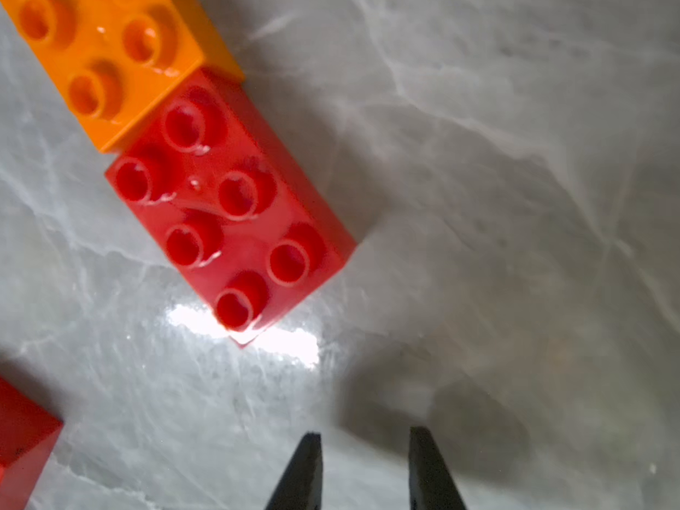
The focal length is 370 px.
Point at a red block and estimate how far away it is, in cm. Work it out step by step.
Pixel: (209, 179)
Endpoints: (157, 113), (302, 298)
Size in pixels = √((302 - 157)² + (298 - 113)²) = 235 px
Actual size ≈ 4.7 cm
Distance from the camera = focal length · actual size / size in pixels = 370 · 4.7 / 235 = 7.4 cm
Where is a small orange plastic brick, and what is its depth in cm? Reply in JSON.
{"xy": [99, 1], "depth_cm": 7.4}
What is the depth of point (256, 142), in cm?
7.6
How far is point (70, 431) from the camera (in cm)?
12.3
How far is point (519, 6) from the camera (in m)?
0.080
